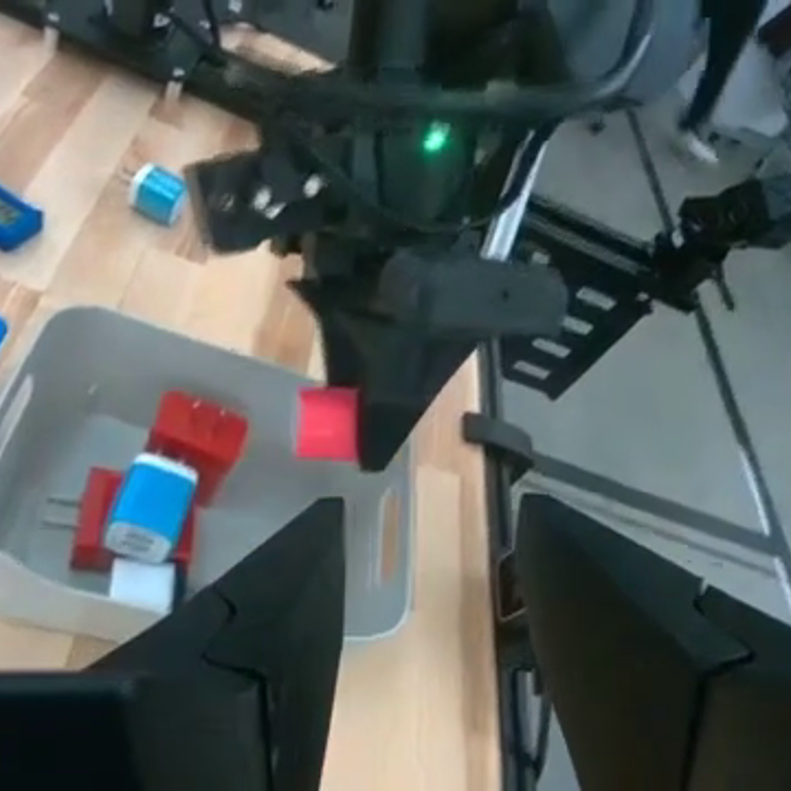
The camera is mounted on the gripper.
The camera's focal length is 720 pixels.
Query: gap between jaw tips and the blue-and-white charger?
A: 3.9 inches B: 9.6 inches C: 6.1 inches
Result: B
Query: Tool tip moves 7 inches along its heading. Still short of the red block afterwards?
A: Yes B: No
Result: A
Query: Tell me the sideways offset of the red block relative to the end effector.
A: 4.1 inches to the right B: 4.1 inches to the left
Result: B
